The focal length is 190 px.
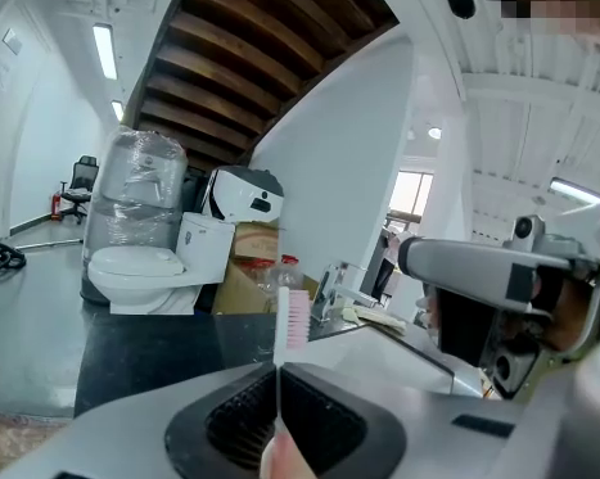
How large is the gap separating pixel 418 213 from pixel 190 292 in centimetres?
714.8

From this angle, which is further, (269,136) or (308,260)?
(269,136)

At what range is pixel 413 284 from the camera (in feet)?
5.105

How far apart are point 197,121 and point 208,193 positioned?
3.155 feet

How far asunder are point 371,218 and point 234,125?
1.667 metres

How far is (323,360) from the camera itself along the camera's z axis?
35.3 cm

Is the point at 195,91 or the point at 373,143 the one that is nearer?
the point at 373,143

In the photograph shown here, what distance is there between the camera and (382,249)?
5.843 feet

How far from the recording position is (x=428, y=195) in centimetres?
168.5

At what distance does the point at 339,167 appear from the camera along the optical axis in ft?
4.492

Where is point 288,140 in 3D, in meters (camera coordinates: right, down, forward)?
(-0.099, -0.997, 1.871)

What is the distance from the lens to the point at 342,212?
1.289 metres

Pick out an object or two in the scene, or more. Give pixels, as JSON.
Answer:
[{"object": "toothbrush", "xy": [291, 317]}]

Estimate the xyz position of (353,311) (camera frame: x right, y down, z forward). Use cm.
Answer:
(18.7, 24.0, 62.3)

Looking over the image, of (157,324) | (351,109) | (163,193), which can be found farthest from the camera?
(351,109)

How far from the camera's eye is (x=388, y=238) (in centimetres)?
176.7

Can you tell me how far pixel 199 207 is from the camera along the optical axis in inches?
60.95

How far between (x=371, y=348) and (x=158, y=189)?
4.285 ft
